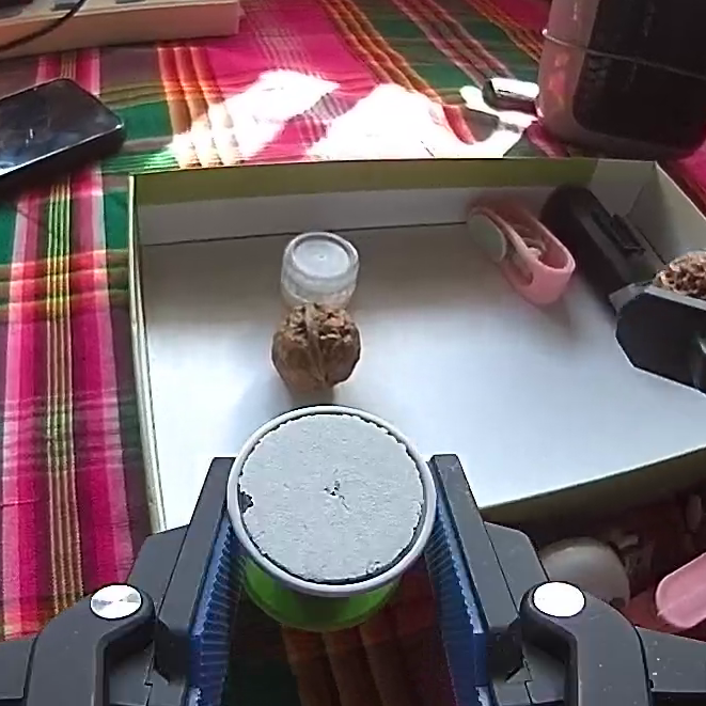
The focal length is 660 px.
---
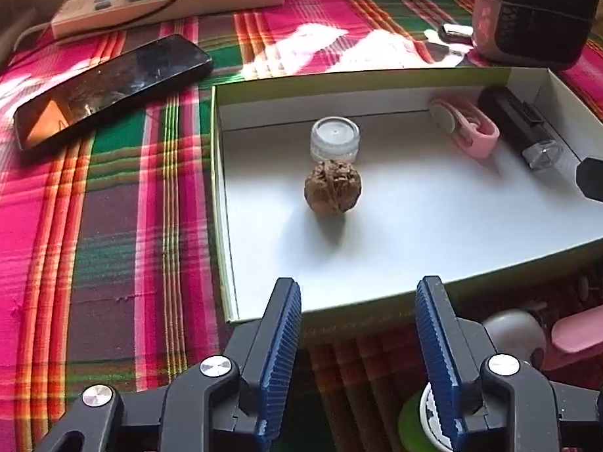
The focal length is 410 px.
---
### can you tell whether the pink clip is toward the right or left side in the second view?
right

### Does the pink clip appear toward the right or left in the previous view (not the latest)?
right

